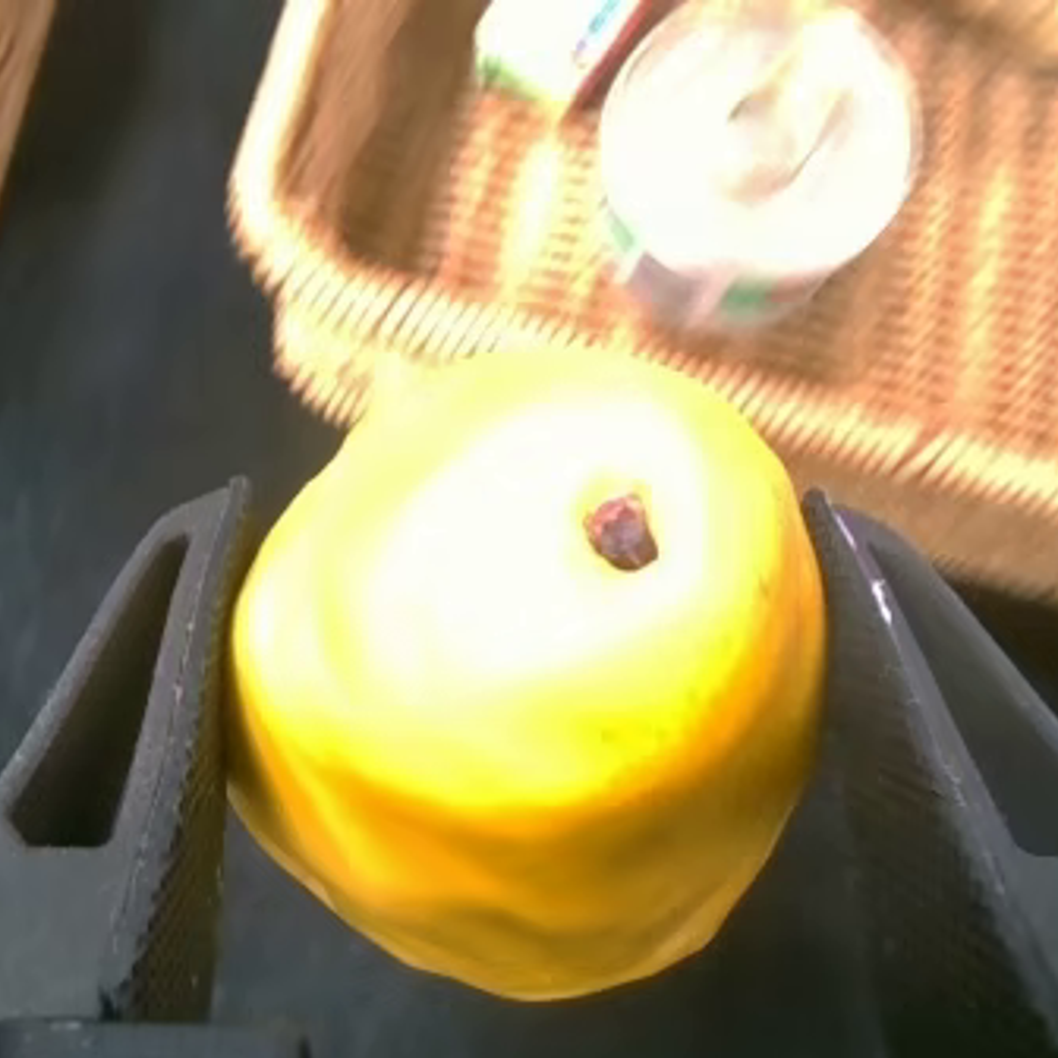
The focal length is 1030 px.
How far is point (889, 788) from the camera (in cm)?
10.3
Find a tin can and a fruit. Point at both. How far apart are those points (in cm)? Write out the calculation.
Tin can: pixel (747, 206), depth ≈ 21.8 cm
Fruit: pixel (530, 634), depth ≈ 9.5 cm
Offset in the image plane ≈ 10.2 cm
Depth offset = 21.8 - 9.5 = 12.3 cm
Distance = √(offset in the image plane² + depth offset²) = √(10.2² + 12.3²) = 16.0 cm
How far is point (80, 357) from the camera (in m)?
0.252
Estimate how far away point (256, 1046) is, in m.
0.069
